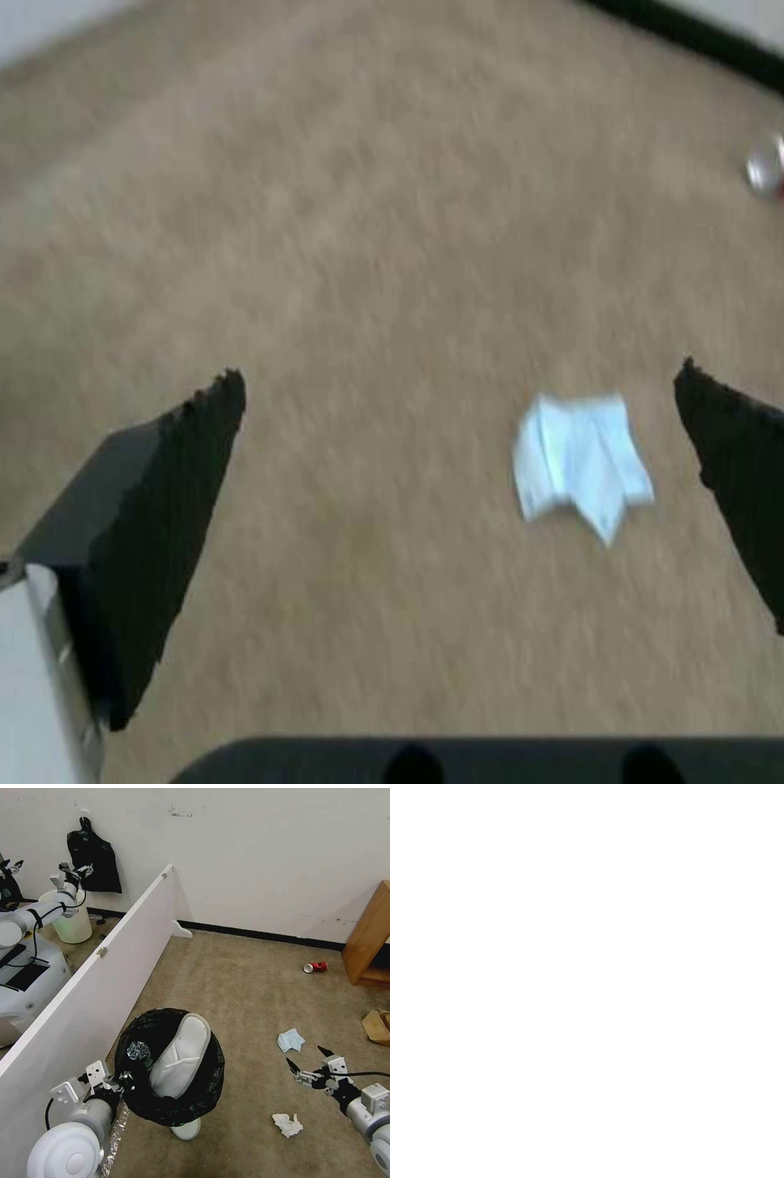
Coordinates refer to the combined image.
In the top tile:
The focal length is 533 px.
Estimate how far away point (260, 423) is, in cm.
45.5
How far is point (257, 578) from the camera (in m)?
0.39
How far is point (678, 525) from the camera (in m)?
0.46
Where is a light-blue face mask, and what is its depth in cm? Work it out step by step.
Pixel: (582, 462)
Edge pixels: (513, 470), (645, 468)
Apparent size = √((645 − 513)² + (470 − 468)²) = 132 px
Physical size ≈ 12.3 cm
Depth = focal length × physical size ÷ apparent size = 533 × 12.3 ÷ 132 = 49.7 cm
